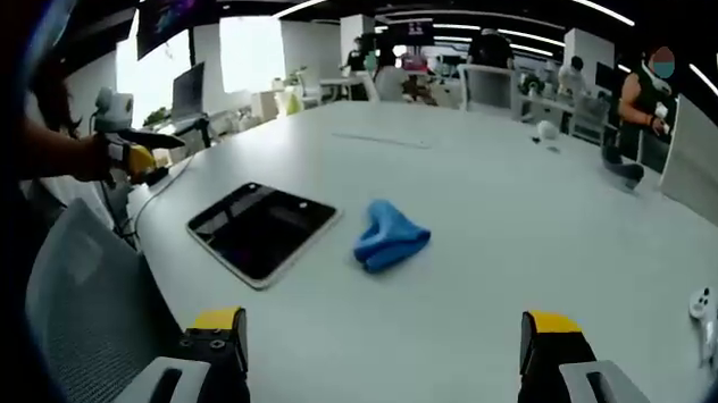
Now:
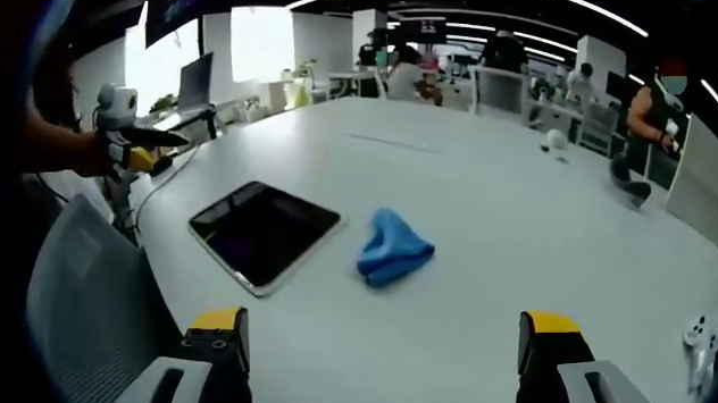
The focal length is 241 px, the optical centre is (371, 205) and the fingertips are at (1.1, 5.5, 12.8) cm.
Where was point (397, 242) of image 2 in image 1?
[393, 229]
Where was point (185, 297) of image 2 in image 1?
[185, 298]
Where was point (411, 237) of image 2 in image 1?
[407, 224]
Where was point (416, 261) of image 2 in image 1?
[413, 246]
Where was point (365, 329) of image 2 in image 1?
[364, 315]
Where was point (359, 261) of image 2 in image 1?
[356, 249]
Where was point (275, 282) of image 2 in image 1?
[273, 274]
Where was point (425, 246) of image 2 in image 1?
[421, 232]
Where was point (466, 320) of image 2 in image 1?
[466, 302]
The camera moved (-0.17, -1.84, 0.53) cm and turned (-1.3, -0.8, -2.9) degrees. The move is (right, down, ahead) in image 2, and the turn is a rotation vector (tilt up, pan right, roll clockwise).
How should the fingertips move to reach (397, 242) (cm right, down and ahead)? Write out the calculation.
Same point in image 1: (393, 229)
Lens distortion: small
Without the rotation = (393, 229) rotated by (1.3, 0.8, 2.9) degrees = (395, 225)
Shift in y = 225 − 242 = -17 px
Pixels from centre = 225 − 205 = 20 px
Depth = (focal length × move down − pixels from centre × move ahead) ÷ shift = (241 × (-1.84) − 20 × 0.53) ÷ (-17) = (-443.44 − 10.6) ÷ (-17) = -454.04 ÷ (-17) = 26.7 cm
Right of the camera = (x − centre x) × depth ÷ focal length = (397 − 371) × 26.7 ÷ 241 = 2.9 cm
Down from the camera = (y − centre y) × depth ÷ focal length = (242 − 205) × 26.7 ÷ 241 = 4.1 cm
Offset = (right, down, depth) − fingertips = (2.9, 4.1, 26.7) − (1.1, 5.5, 12.8) = (1.8, -1.4, 13.9) cm
Would the fingertips close on that exact spot? no
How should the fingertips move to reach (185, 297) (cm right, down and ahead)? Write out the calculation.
Same point in image 1: (185, 298)
Lens distortion: too large to triangulate
Depth ≈ 20.4 cm
Right of the camera ≈ -21.9 cm
Down from the camera ≈ 10.9 cm
Offset = (right, down, depth) − fingertips = (-21.9, 10.9, 20.4) − (1.1, 5.5, 12.8) = (-23.0, 5.4, 7.6) cm
Would the fingertips close on that exact spot? no
